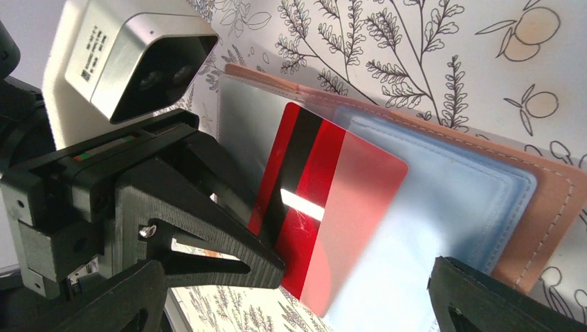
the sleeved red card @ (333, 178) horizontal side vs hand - right
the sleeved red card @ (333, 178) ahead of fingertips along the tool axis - 3.6 cm
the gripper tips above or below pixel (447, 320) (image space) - above
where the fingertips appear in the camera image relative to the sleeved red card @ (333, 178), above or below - below
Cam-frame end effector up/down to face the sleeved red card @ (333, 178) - up
